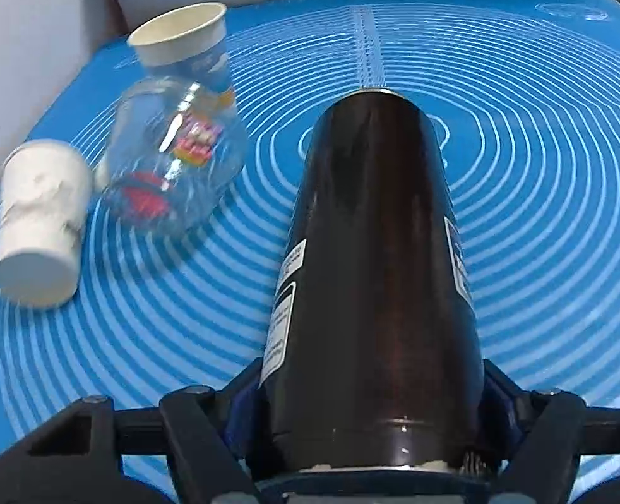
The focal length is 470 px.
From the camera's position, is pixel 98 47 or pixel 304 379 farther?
pixel 98 47

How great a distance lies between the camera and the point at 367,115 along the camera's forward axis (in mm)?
197

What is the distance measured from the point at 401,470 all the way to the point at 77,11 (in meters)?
0.643

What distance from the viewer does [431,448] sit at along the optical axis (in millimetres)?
94

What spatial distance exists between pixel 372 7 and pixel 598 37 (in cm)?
24.9

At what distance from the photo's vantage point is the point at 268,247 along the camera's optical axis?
25.0 centimetres

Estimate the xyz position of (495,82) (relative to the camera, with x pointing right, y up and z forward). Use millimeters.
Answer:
(142, 134, 331)

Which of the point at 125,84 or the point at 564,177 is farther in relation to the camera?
the point at 125,84

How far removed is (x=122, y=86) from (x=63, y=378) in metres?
0.334

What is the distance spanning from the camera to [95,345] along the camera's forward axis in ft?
0.740

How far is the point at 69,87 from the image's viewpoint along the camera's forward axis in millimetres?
486

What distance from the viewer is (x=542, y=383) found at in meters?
0.171

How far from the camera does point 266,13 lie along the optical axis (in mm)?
515

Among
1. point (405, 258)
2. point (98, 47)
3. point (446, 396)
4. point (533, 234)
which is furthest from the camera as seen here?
point (98, 47)

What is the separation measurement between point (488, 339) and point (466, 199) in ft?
0.294

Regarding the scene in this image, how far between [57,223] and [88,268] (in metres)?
0.041

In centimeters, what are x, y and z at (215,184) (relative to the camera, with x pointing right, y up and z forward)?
(-5.0, 3.5, 24.5)

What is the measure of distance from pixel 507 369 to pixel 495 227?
8.3cm

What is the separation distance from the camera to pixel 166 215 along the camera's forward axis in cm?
24.1

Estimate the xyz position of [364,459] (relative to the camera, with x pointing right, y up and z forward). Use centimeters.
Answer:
(1.1, -4.4, 9.2)

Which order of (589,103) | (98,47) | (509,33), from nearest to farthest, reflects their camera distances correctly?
(589,103)
(509,33)
(98,47)

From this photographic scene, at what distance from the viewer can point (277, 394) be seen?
116 mm

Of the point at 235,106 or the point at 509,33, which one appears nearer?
the point at 235,106
